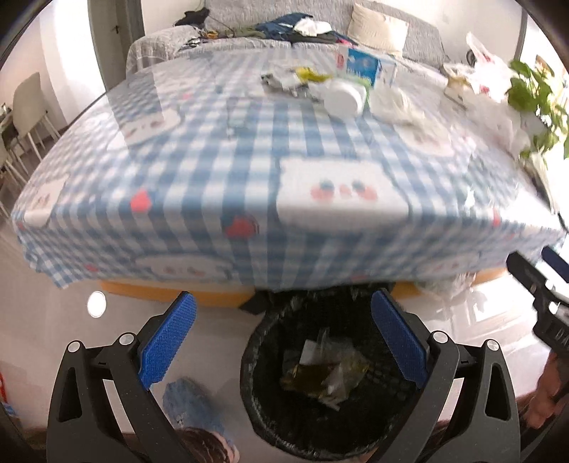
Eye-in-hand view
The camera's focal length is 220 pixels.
How far off is the black trash bin at (256, 384) from whoever took this picture in millimeters? Tell me briefly.
Depth: 258 millimeters.
